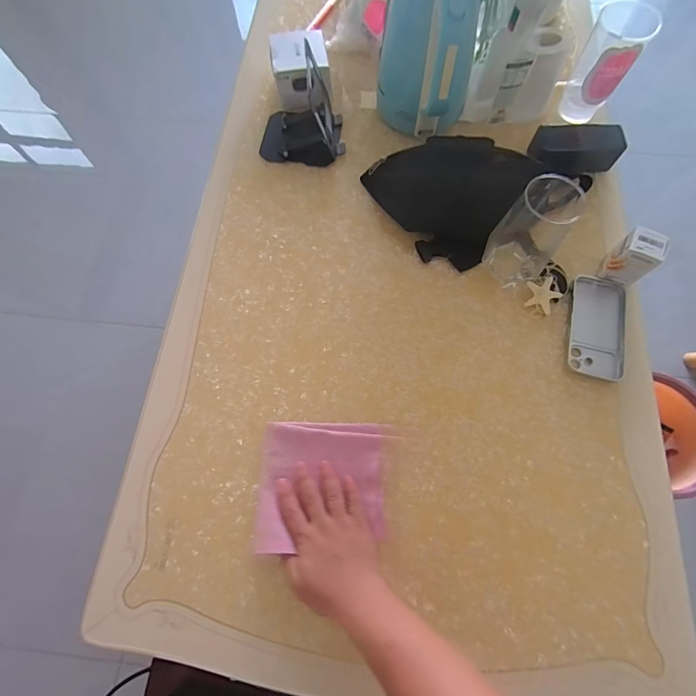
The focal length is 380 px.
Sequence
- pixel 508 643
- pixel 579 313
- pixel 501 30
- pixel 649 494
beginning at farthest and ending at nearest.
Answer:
pixel 501 30, pixel 579 313, pixel 649 494, pixel 508 643

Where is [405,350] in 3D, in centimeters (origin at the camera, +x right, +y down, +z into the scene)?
(8.1, 0.3, 54.0)

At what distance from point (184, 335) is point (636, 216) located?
1.933m

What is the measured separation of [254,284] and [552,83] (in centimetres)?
62.3

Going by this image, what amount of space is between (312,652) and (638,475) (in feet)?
1.433

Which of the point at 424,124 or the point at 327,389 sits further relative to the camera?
the point at 424,124

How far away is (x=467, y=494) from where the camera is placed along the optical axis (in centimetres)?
46.7

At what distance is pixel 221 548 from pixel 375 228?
0.508 m

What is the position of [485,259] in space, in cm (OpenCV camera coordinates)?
(21.0, -13.5, 57.9)

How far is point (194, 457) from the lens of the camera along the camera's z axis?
0.491m

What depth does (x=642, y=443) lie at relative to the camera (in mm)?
478

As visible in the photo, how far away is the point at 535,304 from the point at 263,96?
671 mm

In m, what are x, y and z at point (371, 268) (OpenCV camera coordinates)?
(0.036, -0.124, 0.596)

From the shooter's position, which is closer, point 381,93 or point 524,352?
point 524,352

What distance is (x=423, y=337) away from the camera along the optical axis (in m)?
0.546

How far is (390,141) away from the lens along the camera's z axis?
70.2cm

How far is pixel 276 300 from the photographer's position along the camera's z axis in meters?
0.577

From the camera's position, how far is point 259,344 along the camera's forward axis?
55.0cm

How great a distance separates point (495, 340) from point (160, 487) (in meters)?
0.489

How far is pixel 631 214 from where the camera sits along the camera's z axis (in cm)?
166.3

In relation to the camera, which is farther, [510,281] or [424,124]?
[424,124]

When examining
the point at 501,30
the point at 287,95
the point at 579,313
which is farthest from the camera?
the point at 287,95

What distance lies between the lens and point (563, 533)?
45.0 centimetres
